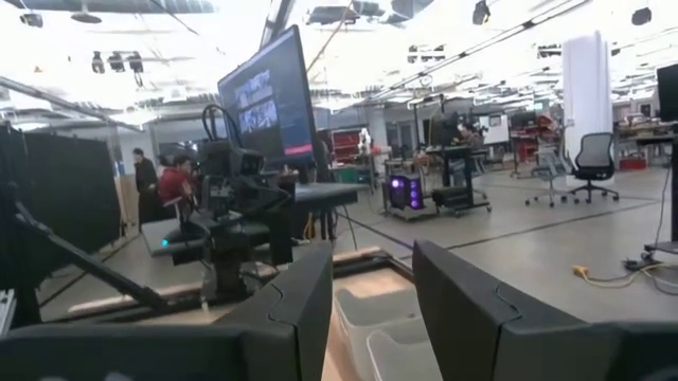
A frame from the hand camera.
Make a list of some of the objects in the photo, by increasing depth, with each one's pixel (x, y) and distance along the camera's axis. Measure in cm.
- black computer monitor: [268, 98], 125.9 cm
- yellow power cord: [581, 271], 269.4 cm
- white column: [128, 141], 480.8 cm
- black office chair: [594, 161], 491.4 cm
- white column: [586, 80], 499.0 cm
- black computer monitor: [442, 130], 519.4 cm
- gray office chair: [553, 162], 551.5 cm
- white column: [376, 119], 571.2 cm
- whiteboard: [497, 126], 580.4 cm
- black computer monitor: [522, 119], 583.8 cm

